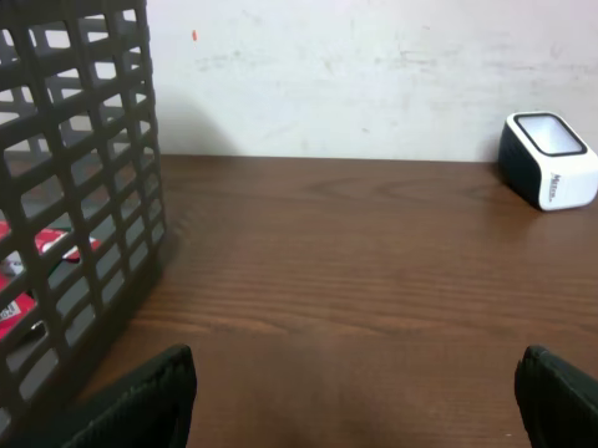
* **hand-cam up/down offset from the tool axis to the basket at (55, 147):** 1.9 cm up
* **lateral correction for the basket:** left
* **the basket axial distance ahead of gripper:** 12.4 cm
